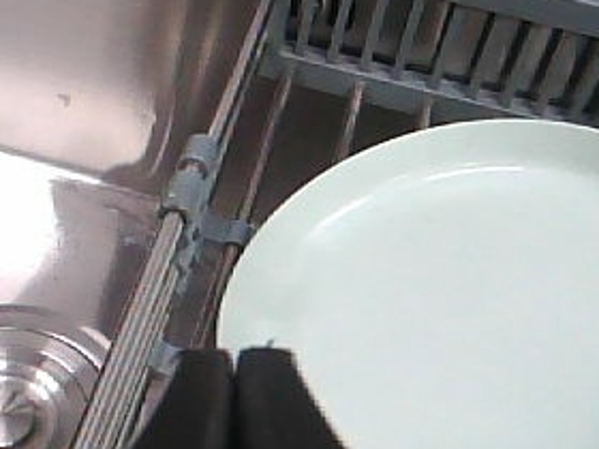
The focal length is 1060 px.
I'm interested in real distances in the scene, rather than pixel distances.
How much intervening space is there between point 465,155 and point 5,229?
28.4 cm

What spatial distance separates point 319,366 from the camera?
40.3cm

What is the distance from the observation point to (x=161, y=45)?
1.837 ft

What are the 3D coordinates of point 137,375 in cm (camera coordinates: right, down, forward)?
(-5.0, 4.7, 33.2)

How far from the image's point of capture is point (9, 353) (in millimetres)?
555

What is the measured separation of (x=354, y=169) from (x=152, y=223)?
20.1 cm

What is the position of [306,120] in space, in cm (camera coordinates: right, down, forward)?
(0.3, -5.4, 55.3)

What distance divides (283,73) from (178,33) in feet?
0.209

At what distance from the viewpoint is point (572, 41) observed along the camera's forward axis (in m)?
0.506

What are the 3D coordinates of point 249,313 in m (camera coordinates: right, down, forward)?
(-0.020, 0.035, 0.413)

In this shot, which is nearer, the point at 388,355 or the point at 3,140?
the point at 388,355

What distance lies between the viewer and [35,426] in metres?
0.533

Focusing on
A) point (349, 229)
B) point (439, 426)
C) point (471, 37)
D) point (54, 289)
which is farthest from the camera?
point (54, 289)

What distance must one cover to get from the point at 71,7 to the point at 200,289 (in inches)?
7.95

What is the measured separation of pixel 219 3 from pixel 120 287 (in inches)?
6.64

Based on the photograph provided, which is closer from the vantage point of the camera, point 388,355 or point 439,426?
point 439,426

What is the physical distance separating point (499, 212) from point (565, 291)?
0.048 m

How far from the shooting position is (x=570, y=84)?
0.524 m

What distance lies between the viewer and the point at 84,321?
0.575 metres

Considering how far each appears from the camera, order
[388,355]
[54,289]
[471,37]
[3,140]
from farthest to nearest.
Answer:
[3,140] → [54,289] → [471,37] → [388,355]

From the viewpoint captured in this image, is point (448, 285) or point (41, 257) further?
point (41, 257)

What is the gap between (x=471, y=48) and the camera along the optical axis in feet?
1.719

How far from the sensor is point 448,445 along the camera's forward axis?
0.366 m
